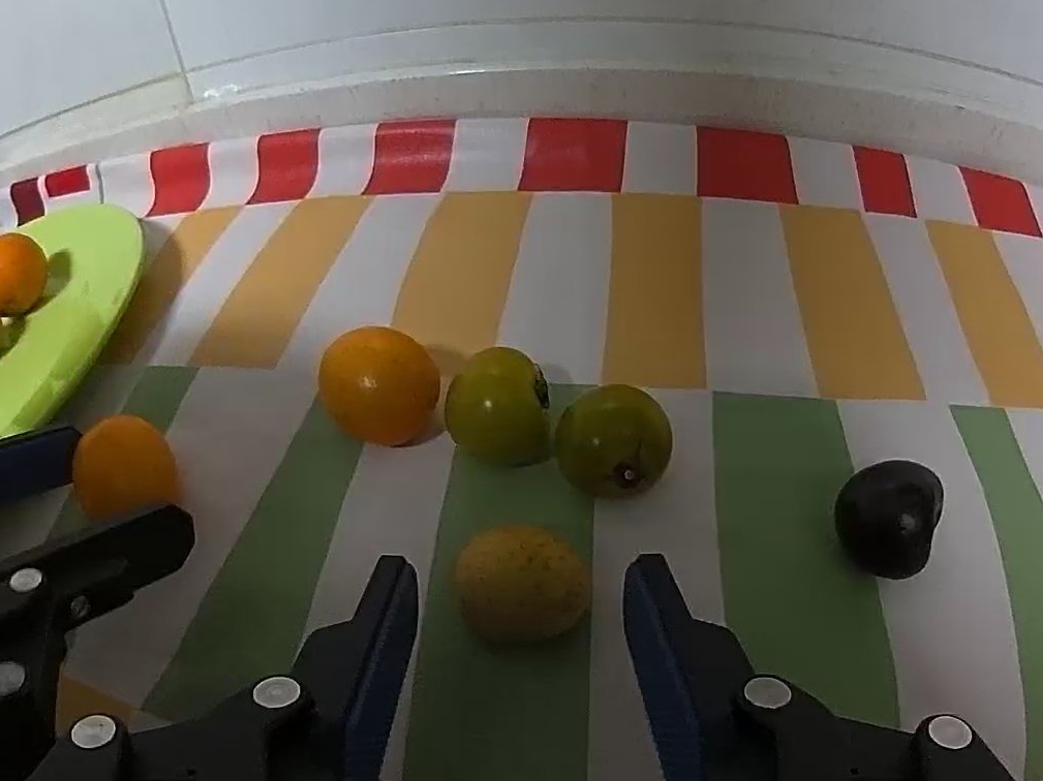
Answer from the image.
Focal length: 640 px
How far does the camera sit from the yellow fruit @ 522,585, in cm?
Looks like 12.3 centimeters.
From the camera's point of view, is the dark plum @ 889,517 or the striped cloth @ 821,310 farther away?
The striped cloth, I'd say.
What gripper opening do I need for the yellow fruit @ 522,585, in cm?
Around 2.8 centimeters, I'd say.
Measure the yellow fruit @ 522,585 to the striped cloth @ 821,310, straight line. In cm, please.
14.4 centimeters or so.
